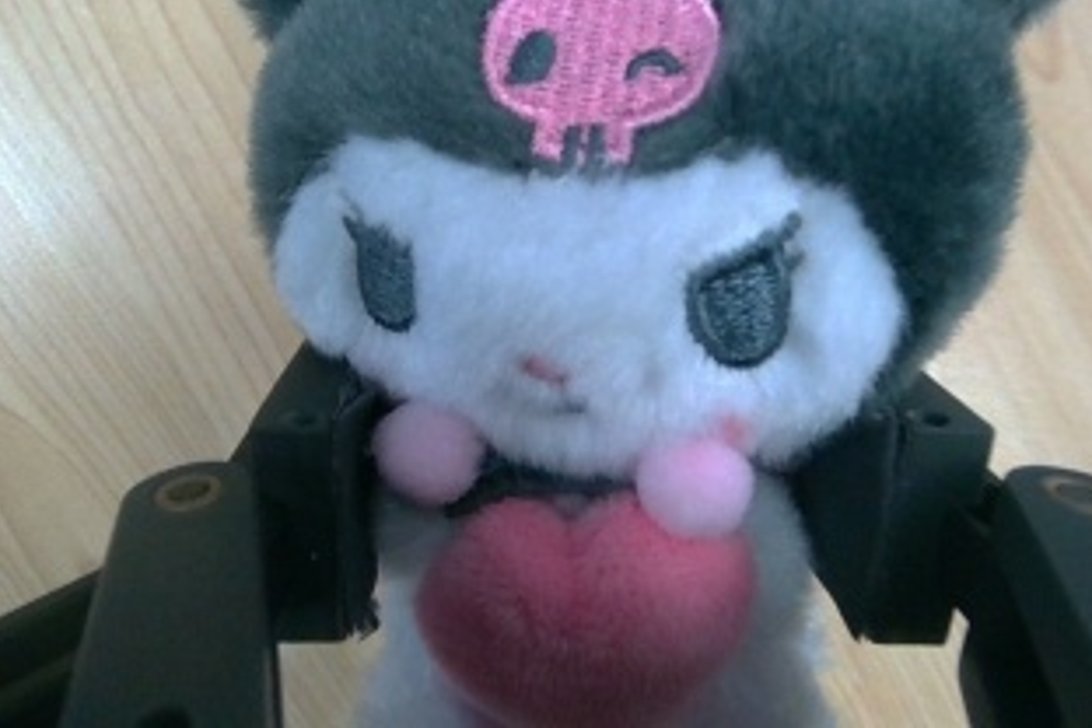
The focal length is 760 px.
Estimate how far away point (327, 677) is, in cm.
20.2
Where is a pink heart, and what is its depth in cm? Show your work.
Position in the image: (582, 610)
Edge pixels: (418, 612), (747, 612)
Apparent span = 747 − 418 = 329 px
Real span ≈ 3.1 cm
Depth = focal length × real span / apparent span = 760 × 3.1 / 329 = 7.2 cm
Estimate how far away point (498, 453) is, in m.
0.076
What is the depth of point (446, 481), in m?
0.075
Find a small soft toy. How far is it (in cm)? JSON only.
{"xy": [642, 127], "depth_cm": 6.4}
